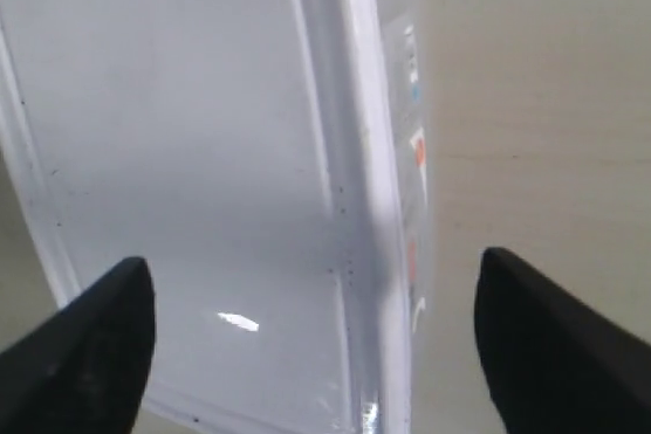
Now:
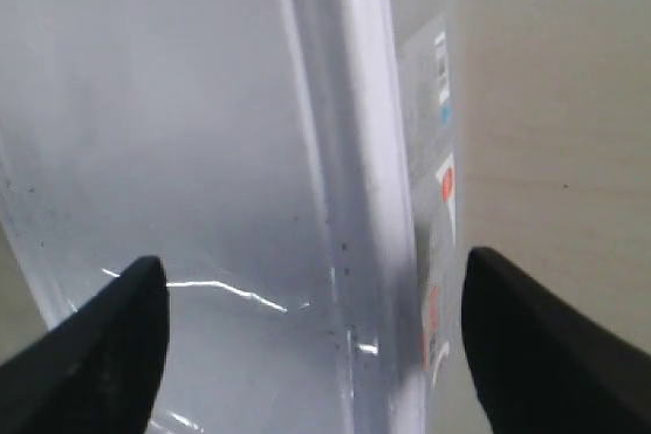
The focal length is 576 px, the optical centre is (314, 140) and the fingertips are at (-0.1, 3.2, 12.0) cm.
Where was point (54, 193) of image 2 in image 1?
[77, 174]
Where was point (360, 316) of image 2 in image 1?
[353, 251]
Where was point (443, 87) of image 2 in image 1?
[413, 69]
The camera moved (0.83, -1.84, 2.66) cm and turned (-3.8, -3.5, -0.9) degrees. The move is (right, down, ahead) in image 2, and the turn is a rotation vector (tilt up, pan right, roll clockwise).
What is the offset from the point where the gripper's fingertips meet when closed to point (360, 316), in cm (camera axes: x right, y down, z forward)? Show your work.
Match in image 1: (353, 251)
Lens distortion: small
With the camera's turn undone = (353, 251) rotated by (3.8, 3.5, 0.9) degrees = (387, 213)
Parallax in y = 213 - 316 = -103 px
Pixels from centre = 213 - 140 = 73 px
Depth = (focal length · move down - pixels from centre · move ahead) / parallax = (576 · (-1.84) - 73 · 2.66) / (-103) = (-1059.84 - 194.18) / (-103) = -1254.02 / (-103) = 12.2 cm
Right of the camera = (x - centre x) · depth / focal length = (360 - 314) · 12.2 / 576 = 1.0 cm
Down from the camera = (y - centre y) · depth / focal length = (316 - 140) · 12.2 / 576 = 3.7 cm
From the fingertips = (right, down, depth) - fingertips = (1.0, 3.7, 12.2) - (-0.1, 3.2, 12.0) = (1.1, 0.5, 0.2) cm
Would closing now pinch that exact spot? yes
